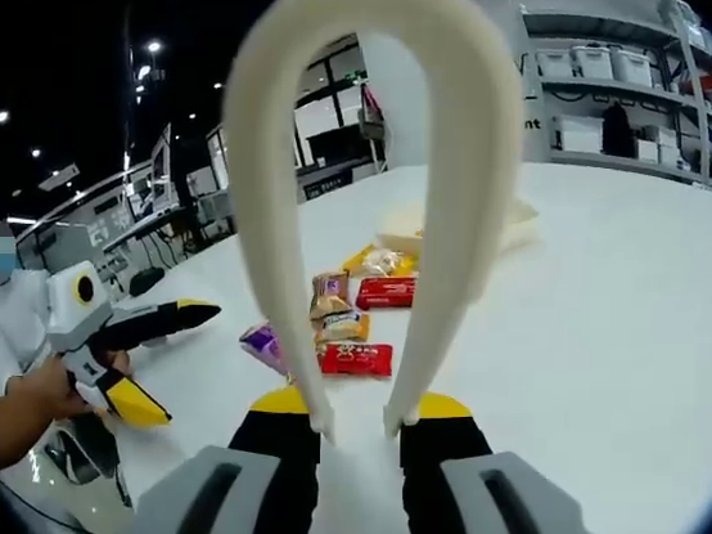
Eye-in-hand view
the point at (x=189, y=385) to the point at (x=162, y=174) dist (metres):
0.759
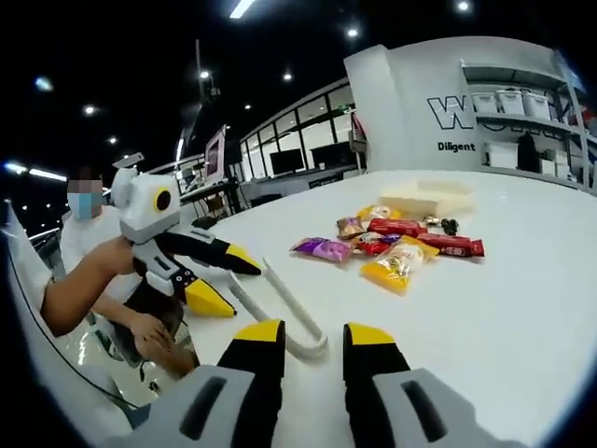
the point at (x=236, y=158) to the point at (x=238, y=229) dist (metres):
2.399
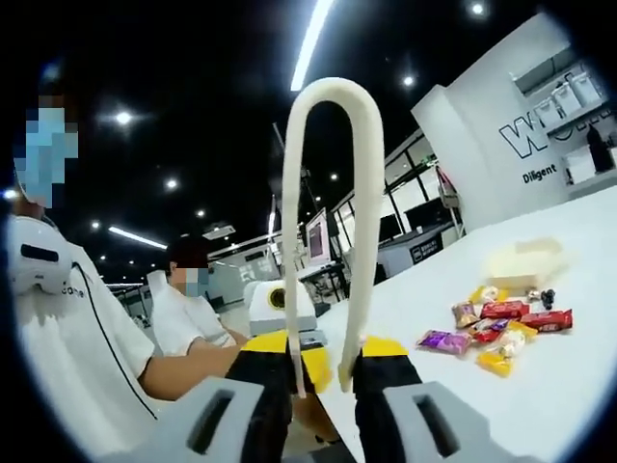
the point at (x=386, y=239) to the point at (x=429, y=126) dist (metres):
1.828
